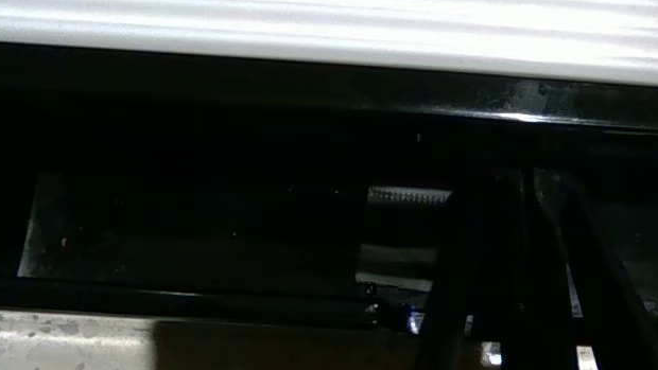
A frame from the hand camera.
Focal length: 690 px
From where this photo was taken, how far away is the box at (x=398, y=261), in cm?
Around 14.7 centimeters
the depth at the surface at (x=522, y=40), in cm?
Around 9.4 centimeters
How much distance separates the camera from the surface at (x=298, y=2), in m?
Around 0.099 meters
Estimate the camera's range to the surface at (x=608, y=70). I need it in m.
Around 0.091 meters
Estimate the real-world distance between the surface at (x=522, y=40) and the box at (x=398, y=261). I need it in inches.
Around 2.6 inches
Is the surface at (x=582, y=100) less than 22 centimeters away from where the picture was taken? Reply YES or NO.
YES
